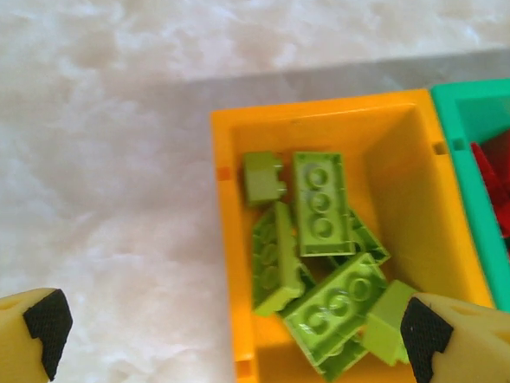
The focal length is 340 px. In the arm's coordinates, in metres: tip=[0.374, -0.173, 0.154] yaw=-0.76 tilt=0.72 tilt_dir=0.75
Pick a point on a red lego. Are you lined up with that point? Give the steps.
Red lego: pixel (493, 185)
Where the gripper would land if it went straight down: (227, 296)
Error right in the picture ~ 0.176 m
Error up in the picture ~ 0.067 m
Picture right, in the arm's axes = (cos(yaw), sin(yaw)) = (cos(-0.76), sin(-0.76)) = (0.725, -0.689)
Picture up, in the arm's axes = (-sin(yaw), cos(yaw)) = (0.689, 0.725)
Move = error right * picture right + error up * picture up = 0.176 * (0.725, -0.689) + 0.067 * (0.689, 0.725) = (0.174, -0.073) m
New position = tip + move = (0.374, -0.173) + (0.174, -0.073) = (0.548, -0.246) m
Distance to move = sqrt(0.174**2 + (-0.073)**2) = 0.189 m
Lined up (within 0.02 m)? 0.189 >= 0.02, so no
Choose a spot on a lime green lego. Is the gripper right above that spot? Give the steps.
Lime green lego: pixel (320, 196)
Where the gripper would land if it went straight down: (227, 296)
Error right in the picture ~ 0.059 m
Error up in the picture ~ 0.057 m
Picture right, in the arm's axes = (cos(yaw), sin(yaw)) = (cos(-0.76), sin(-0.76)) = (0.725, -0.689)
Picture up, in the arm's axes = (-sin(yaw), cos(yaw)) = (0.689, 0.725)
Move = error right * picture right + error up * picture up = 0.059 * (0.725, -0.689) + 0.057 * (0.689, 0.725) = (0.082, 0.001) m
New position = tip + move = (0.374, -0.173) + (0.082, 0.001) = (0.456, -0.172) m
Distance to move = sqrt(0.082**2 + 0.001**2) = 0.082 m
Lined up (within 0.02 m)? 0.082 >= 0.02, so no
